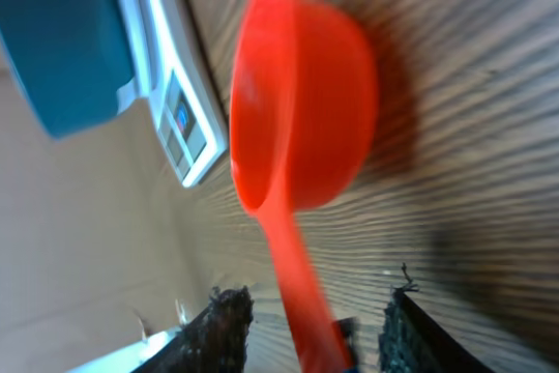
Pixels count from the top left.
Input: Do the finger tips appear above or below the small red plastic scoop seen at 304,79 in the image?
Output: below
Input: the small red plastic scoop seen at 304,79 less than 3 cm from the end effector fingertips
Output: no
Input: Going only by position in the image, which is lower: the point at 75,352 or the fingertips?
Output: the point at 75,352
